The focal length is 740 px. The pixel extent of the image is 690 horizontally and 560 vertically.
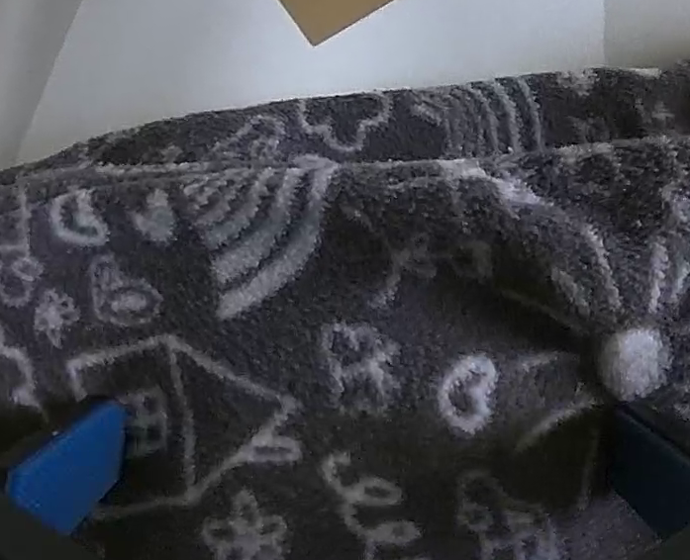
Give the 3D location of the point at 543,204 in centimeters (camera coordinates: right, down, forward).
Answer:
(3.7, -1.4, 13.6)

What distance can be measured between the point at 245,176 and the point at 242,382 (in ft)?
0.135

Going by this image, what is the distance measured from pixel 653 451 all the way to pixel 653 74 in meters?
0.109

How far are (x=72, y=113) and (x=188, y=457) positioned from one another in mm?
120

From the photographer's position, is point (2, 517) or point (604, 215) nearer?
point (2, 517)

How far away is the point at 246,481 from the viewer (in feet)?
0.456

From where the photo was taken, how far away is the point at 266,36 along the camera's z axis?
0.684 feet

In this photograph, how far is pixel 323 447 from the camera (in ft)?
0.460

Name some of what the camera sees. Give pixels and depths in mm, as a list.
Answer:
- dark grey fuzzy cloth (458, 301): 143 mm

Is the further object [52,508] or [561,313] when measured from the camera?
[561,313]

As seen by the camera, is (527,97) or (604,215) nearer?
(604,215)

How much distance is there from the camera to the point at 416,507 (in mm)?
138

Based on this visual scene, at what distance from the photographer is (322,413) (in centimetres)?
14.2

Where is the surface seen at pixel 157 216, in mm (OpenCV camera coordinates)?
(-39, -13, 149)

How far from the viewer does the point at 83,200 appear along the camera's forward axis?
15.1 cm

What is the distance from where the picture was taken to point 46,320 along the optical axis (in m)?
0.151

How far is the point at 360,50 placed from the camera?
20.5 centimetres

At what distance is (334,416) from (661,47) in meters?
0.151
